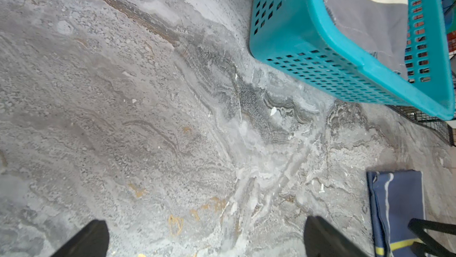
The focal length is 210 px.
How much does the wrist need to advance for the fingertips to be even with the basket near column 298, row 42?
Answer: 11.5 centimetres
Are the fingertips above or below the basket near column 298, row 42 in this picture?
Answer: below
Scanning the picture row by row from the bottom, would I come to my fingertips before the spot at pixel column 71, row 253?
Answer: no
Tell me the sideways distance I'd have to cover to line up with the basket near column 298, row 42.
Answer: 7.7 centimetres to the right
